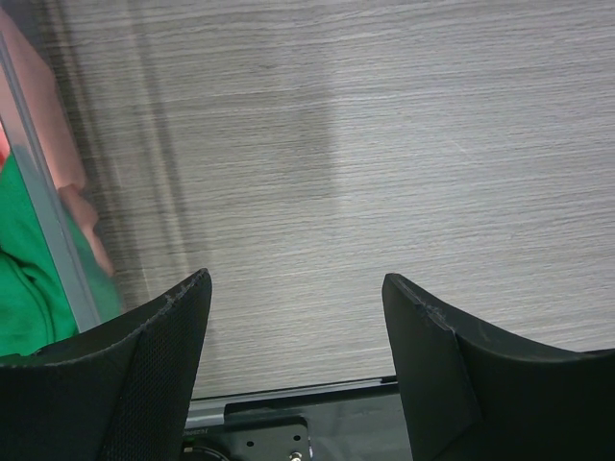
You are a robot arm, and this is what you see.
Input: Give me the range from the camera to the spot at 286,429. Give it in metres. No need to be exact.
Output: 0.32
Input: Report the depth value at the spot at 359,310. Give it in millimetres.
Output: 295
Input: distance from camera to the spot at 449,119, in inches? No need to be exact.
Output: 10
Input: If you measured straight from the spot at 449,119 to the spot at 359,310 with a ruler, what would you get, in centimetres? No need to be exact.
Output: 15
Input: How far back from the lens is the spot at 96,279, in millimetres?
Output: 224
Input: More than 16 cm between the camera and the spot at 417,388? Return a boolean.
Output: False
